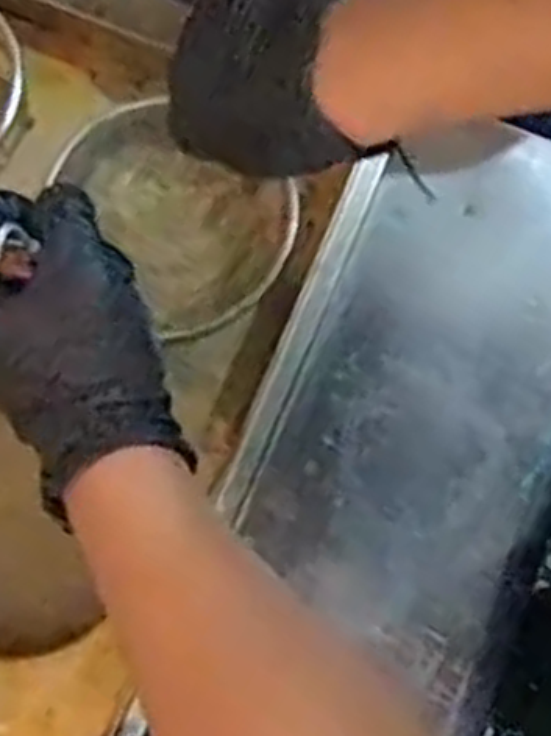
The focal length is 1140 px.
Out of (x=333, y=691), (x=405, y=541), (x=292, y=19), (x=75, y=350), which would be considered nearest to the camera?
(x=333, y=691)

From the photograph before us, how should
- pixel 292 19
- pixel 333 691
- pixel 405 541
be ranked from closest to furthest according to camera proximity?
1. pixel 333 691
2. pixel 292 19
3. pixel 405 541

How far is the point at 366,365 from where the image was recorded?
1.994ft

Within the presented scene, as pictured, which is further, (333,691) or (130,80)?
(130,80)

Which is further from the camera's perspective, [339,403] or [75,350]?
[339,403]

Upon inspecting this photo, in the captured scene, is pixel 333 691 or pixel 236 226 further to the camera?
pixel 236 226

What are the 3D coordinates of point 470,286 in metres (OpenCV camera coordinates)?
(0.107, -0.045, 0.623)

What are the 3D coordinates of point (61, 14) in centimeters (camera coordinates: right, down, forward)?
(-12.2, -20.1, 63.8)

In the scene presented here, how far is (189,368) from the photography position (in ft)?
1.97

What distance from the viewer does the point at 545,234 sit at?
0.63 m

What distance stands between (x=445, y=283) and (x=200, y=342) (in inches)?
5.39

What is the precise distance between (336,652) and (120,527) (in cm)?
8.3

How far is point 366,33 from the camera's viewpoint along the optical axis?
0.37 meters

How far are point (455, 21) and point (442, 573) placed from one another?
1.049 feet

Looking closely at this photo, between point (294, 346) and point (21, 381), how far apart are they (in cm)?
20.4

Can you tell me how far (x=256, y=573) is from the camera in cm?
39.3

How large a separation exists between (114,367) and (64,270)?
4.1cm

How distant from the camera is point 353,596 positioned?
581mm

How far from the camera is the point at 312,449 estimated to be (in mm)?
596

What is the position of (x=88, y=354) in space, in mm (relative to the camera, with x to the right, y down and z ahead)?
(-69, -6, 431)

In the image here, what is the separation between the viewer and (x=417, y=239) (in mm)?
621

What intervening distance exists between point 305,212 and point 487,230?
0.10 metres

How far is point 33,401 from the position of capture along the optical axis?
43.2 cm
